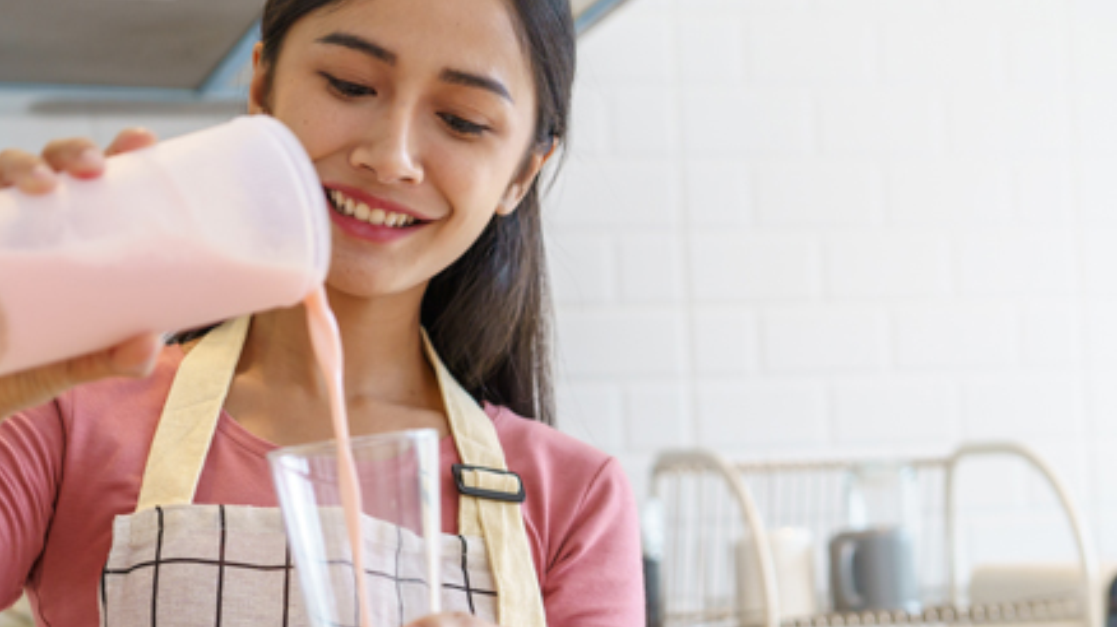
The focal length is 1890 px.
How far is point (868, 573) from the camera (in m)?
2.54
